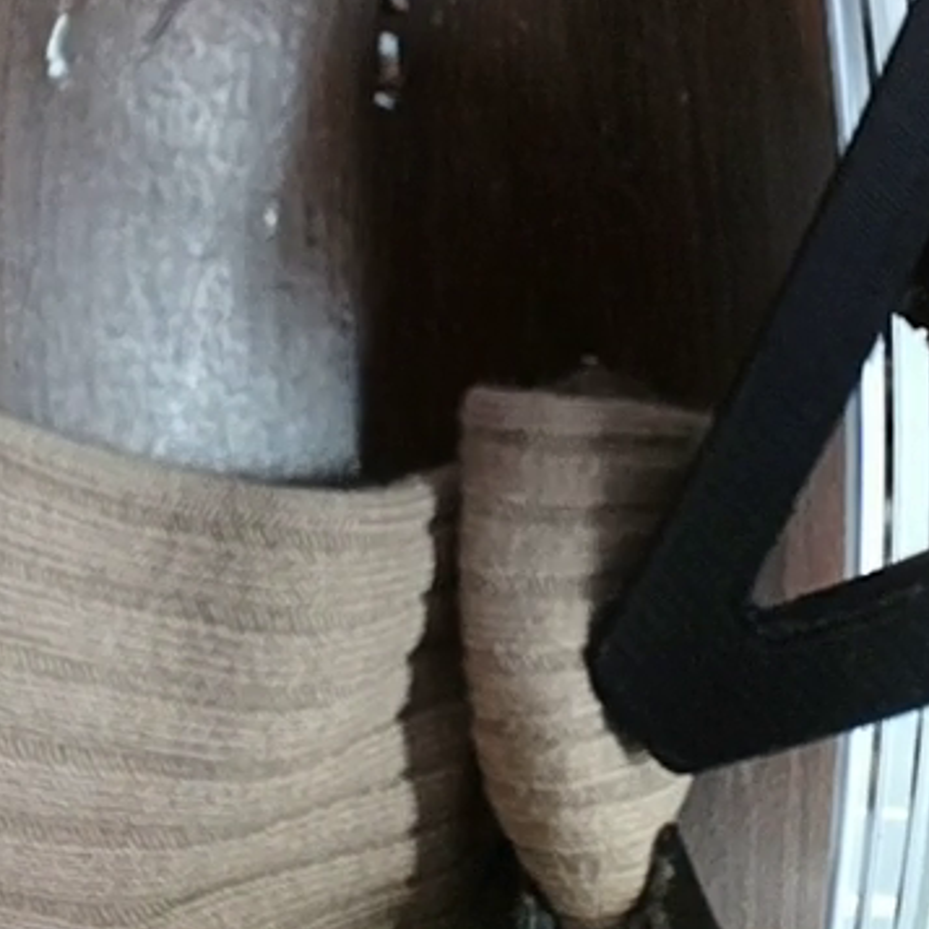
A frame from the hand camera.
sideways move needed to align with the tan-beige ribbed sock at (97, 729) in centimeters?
left: 3.7 cm
